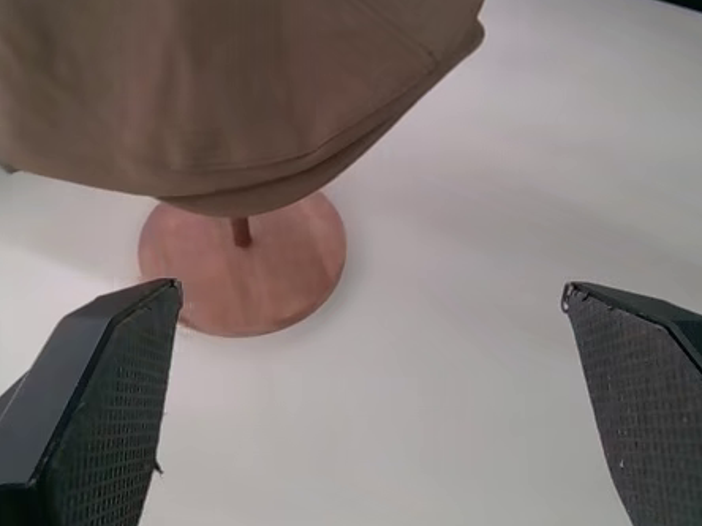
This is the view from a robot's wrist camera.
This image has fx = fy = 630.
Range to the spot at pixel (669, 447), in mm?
79 millimeters

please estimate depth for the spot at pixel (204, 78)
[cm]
21.4 centimeters

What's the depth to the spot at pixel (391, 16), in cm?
21.6 centimeters

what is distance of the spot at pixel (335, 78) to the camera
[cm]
21.8 centimeters

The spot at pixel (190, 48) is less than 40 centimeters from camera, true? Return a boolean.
True

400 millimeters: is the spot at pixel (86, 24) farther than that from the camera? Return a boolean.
False

